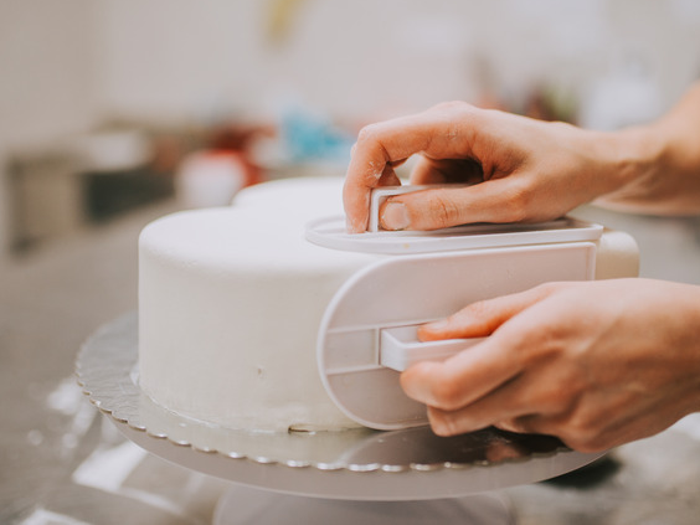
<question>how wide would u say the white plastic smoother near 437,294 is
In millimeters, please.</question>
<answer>85mm</answer>
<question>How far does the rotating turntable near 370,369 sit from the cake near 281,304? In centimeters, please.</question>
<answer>5.3cm</answer>
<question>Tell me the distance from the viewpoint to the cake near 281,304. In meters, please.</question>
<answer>0.415m</answer>
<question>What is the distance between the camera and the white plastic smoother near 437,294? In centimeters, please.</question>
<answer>41.0cm</answer>
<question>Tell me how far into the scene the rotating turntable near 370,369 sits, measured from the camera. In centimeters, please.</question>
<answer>41.1cm</answer>
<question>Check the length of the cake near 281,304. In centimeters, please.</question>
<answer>25.0cm</answer>
